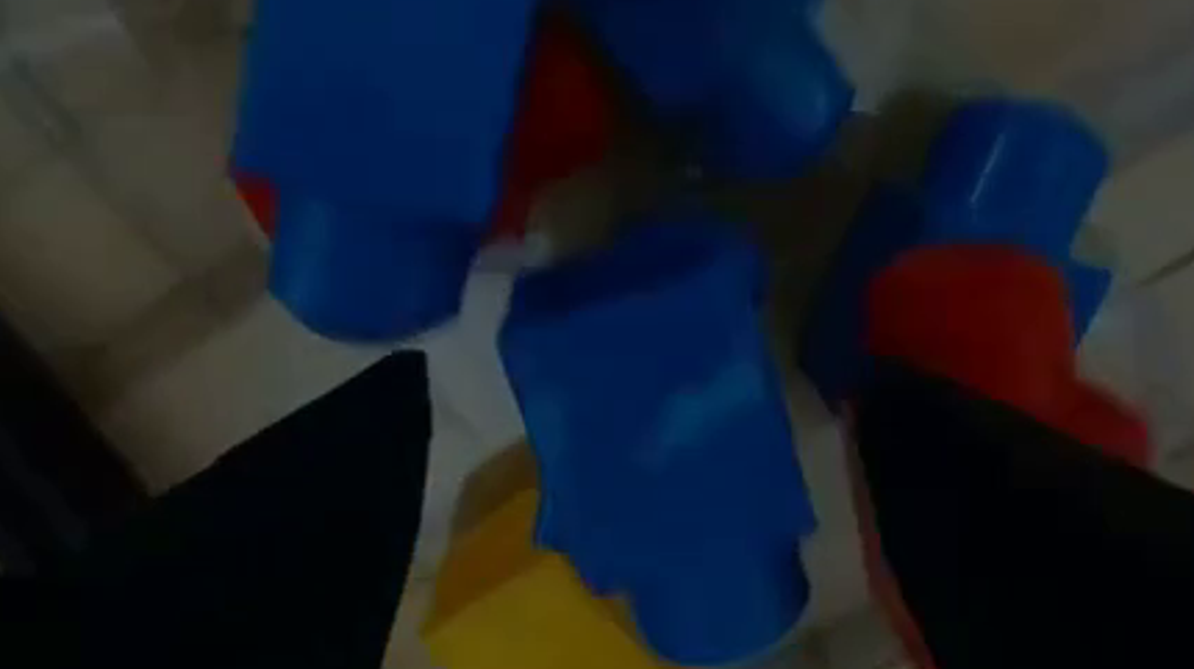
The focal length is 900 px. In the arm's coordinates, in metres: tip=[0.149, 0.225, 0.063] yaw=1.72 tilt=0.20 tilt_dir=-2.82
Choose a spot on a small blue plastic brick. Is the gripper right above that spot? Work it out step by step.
Small blue plastic brick: at (676, 514)
Going straight down, the gripper lands at: (658, 392)
Gap right in the image ≈ 0.003 m
Gap up in the image ≈ -0.017 m
Image right, in the arm's axes = (cos(yaw), sin(yaw)) = (cos(1.72), sin(1.72)) = (-0.149, 0.989)
Image up, in the arm's axes = (-sin(yaw), cos(yaw)) = (-0.989, -0.149)
Move = gap right × image right + gap up × image up = 0.003 × (-0.149, 0.989) + (-0.017) × (-0.989, -0.149) = (0.016, 0.005) m
Target = tip + move = (0.149, 0.225) + (0.016, 0.005) = (0.165, 0.230) m
Distance to move = √(0.016² + 0.005²) = 0.017 m
Lined up (within 0.02 m)? 0.017 < 0.02, so yes
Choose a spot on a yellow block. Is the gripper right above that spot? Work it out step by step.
Yellow block: at (534, 645)
Going straight down, the gripper lands at: (658, 392)
Gap right in the image ≈ -0.020 m
Gap up in the image ≈ -0.060 m
Image right, in the arm's axes = (cos(yaw), sin(yaw)) = (cos(1.72), sin(1.72)) = (-0.149, 0.989)
Image up, in the arm's axes = (-sin(yaw), cos(yaw)) = (-0.989, -0.149)
Move = gap right × image right + gap up × image up = -0.020 × (-0.149, 0.989) + (-0.060) × (-0.989, -0.149) = (0.062, -0.011) m
Target = tip + move = (0.149, 0.225) + (0.062, -0.011) = (0.211, 0.214) m
Distance to move = √(0.062² + (-0.011)²) = 0.063 m
Lined up (within 0.02 m)? 0.063 ≥ 0.02, so no
